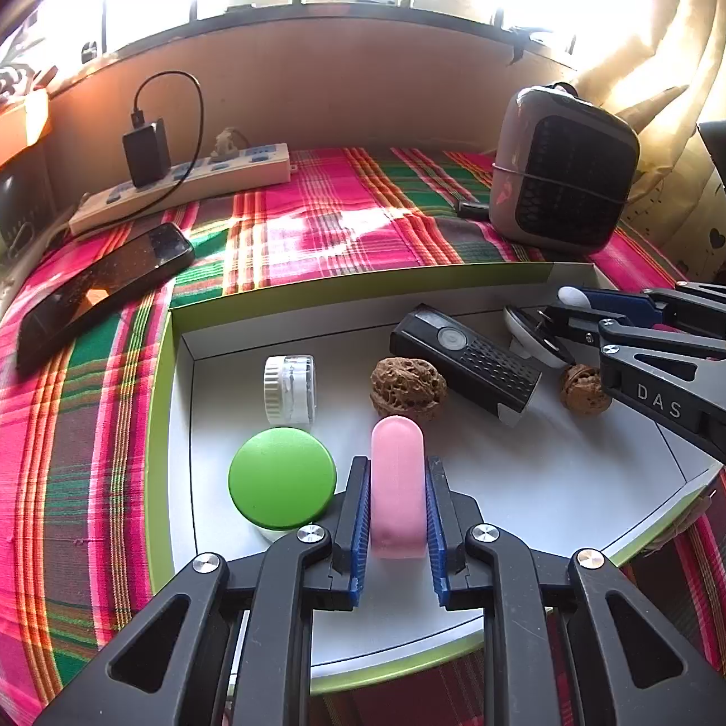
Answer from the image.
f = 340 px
For the power strip, the stationary target, which direction must the rounded pink plastic block at (396, 442) be moved horizontally in the image? left
compared to the rounded pink plastic block at (396, 442), is the power strip farther from or closer to the camera? farther
Which vertical direction in the image is the rounded pink plastic block at (396, 442) from the power strip? Answer up or down. down
Is the 4 centimetres finger gap too small to fit the rounded pink plastic block at (396, 442)? Write 1 for yes and 0 for no. 0
